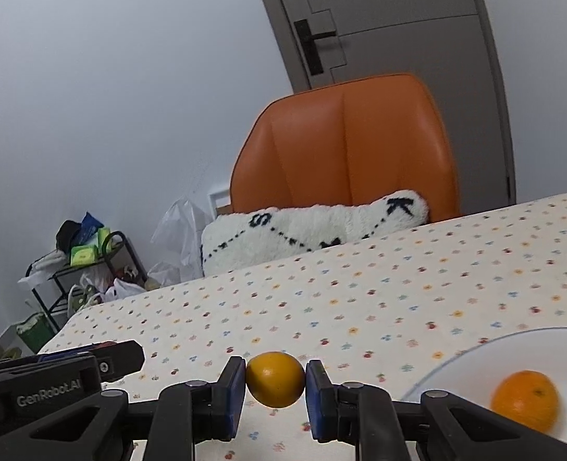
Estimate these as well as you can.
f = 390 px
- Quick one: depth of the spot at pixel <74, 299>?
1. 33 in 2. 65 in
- 2. 65 in
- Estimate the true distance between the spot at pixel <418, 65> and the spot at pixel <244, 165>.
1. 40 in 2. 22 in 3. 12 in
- 1. 40 in
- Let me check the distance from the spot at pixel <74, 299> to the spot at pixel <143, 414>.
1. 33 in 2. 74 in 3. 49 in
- 2. 74 in
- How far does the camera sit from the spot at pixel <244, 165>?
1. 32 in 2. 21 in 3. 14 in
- 1. 32 in
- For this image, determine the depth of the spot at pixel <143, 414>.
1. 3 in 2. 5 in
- 1. 3 in
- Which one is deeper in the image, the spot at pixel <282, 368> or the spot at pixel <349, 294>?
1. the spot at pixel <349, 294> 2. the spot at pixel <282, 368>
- 1. the spot at pixel <349, 294>
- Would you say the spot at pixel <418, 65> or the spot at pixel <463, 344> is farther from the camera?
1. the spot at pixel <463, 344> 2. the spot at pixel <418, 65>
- 2. the spot at pixel <418, 65>
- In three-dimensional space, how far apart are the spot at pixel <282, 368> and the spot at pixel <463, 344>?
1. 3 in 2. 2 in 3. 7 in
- 3. 7 in
